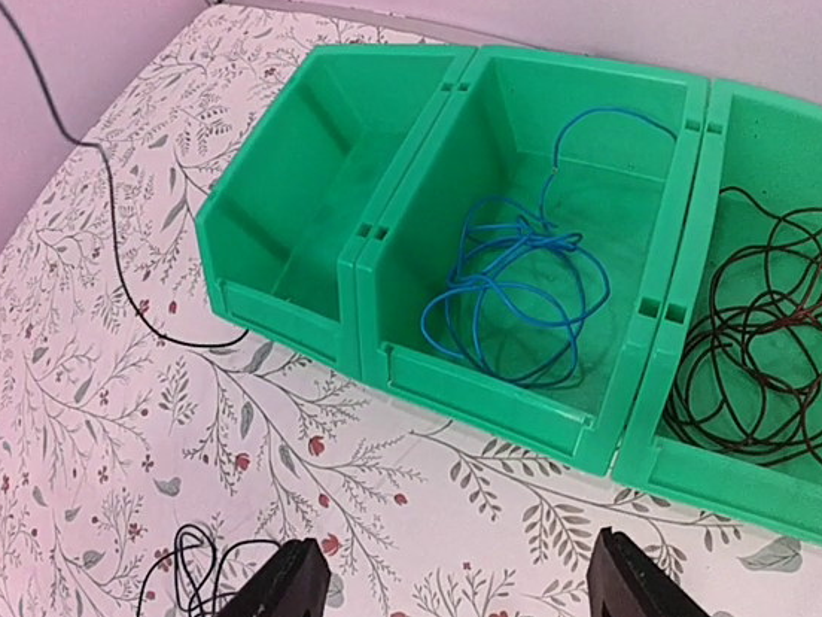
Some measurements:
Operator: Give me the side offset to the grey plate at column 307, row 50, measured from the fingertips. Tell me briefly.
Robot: There isn't a grey plate in this view.
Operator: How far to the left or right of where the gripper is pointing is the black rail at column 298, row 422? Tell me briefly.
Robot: I can't find the black rail in this picture.
